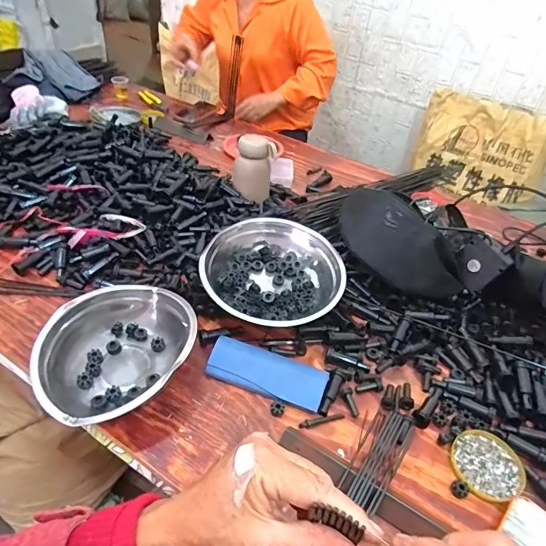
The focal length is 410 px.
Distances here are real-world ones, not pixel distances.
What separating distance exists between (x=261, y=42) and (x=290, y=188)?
0.681 meters

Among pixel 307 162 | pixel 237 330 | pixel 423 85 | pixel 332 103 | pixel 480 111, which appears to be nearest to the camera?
pixel 237 330

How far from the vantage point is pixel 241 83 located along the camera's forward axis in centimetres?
145.2

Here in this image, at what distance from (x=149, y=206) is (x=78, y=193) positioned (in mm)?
177

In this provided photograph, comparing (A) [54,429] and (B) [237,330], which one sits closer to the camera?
(B) [237,330]

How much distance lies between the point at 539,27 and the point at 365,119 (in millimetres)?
716

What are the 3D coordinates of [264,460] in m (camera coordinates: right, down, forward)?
(-0.006, 0.123, 0.268)

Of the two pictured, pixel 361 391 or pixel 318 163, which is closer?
pixel 361 391

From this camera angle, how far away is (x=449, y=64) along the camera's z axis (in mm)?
1630

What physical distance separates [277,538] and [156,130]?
1108 millimetres

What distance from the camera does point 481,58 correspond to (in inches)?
61.32

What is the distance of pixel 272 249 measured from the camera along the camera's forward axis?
734 mm

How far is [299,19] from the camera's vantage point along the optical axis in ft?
4.330

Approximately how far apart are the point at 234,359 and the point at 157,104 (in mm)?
1045

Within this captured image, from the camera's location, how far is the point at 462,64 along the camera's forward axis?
1605 millimetres

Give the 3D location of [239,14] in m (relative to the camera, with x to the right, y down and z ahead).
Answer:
(-0.114, -0.877, 1.396)

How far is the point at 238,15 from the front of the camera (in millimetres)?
1398

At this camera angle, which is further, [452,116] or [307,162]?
[452,116]

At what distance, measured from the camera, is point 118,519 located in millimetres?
280

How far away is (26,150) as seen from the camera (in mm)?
932

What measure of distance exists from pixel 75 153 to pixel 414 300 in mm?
784

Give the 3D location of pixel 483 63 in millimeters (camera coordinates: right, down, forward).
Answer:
(799, -795, 1561)

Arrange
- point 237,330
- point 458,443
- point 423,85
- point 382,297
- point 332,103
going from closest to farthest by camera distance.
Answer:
point 458,443 → point 237,330 → point 382,297 → point 423,85 → point 332,103
